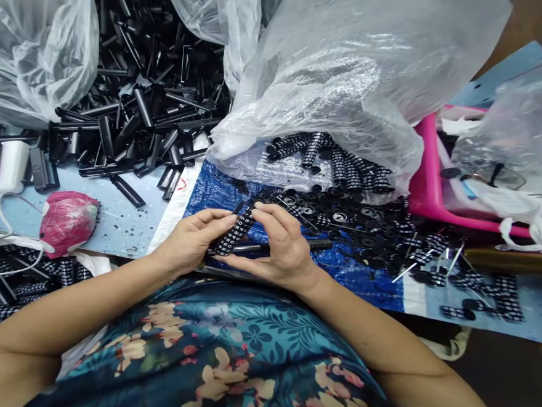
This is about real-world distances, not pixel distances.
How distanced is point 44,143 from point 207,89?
38.2cm

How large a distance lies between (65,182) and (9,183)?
90 millimetres

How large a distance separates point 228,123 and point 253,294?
0.325 m

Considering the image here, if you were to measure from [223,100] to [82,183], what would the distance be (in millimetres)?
376

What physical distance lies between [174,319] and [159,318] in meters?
0.020

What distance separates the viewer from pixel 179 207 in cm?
32.8

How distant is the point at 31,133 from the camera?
28.8 centimetres

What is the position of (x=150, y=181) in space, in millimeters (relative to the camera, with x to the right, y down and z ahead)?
(-239, -60, 337)

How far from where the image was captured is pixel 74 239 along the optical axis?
0.233 metres

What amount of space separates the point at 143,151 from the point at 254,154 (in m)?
0.225

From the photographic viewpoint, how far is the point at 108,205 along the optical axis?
29.6cm

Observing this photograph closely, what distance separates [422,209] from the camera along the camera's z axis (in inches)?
16.79

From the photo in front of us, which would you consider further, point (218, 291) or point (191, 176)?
point (191, 176)

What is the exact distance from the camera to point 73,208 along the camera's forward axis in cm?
23.7

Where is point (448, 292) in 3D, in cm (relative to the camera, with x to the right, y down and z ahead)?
(29.9, 21.0, 45.1)

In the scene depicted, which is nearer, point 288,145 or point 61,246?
point 61,246

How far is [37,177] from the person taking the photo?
25.2 centimetres

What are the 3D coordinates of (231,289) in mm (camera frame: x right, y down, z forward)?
(-67, 190, 315)

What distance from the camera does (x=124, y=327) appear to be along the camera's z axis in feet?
0.651

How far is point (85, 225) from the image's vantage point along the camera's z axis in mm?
242

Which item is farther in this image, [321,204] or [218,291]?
[321,204]
